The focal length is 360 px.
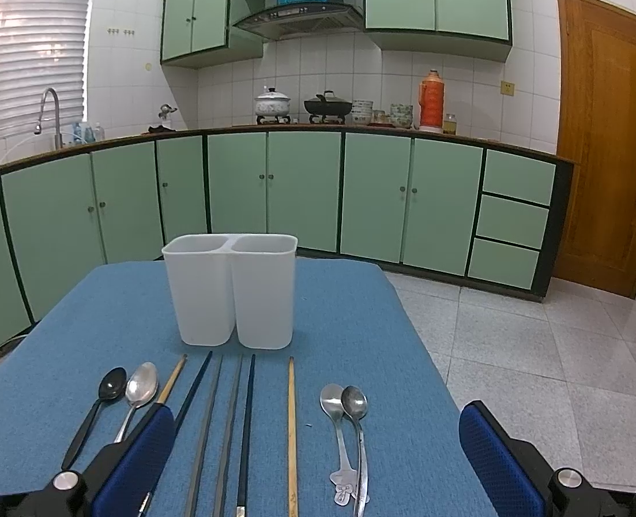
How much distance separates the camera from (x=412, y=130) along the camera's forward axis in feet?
5.49

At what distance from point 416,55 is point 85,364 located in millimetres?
2383

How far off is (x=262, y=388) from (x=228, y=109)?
2736 millimetres

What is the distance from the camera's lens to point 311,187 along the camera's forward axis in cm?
199.3

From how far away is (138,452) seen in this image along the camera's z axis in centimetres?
7.4

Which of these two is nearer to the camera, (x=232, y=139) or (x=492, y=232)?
(x=492, y=232)

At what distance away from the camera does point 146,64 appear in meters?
2.11

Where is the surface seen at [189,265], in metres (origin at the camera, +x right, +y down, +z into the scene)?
(-0.139, 0.005, 0.367)

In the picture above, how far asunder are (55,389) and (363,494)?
35.1 centimetres

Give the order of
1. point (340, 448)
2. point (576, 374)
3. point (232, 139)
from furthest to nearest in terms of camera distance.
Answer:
point (232, 139), point (576, 374), point (340, 448)

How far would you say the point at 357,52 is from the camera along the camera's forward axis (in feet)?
6.97

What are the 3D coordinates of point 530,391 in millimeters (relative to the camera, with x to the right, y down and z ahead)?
(763, 449, 1034)

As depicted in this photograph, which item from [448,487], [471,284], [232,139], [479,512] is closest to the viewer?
[479,512]

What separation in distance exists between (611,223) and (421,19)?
1745 millimetres

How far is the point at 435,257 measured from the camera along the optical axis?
6.011 feet

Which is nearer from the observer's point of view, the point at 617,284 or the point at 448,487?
the point at 448,487

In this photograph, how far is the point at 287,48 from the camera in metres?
2.29

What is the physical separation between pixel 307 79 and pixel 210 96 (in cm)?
87.3

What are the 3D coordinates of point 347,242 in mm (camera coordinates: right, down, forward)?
(167, -95, 2020)

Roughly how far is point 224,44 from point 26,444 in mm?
2420

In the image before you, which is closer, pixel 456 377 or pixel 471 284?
pixel 456 377

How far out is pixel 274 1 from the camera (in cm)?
219.7

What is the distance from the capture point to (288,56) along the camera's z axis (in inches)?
90.93
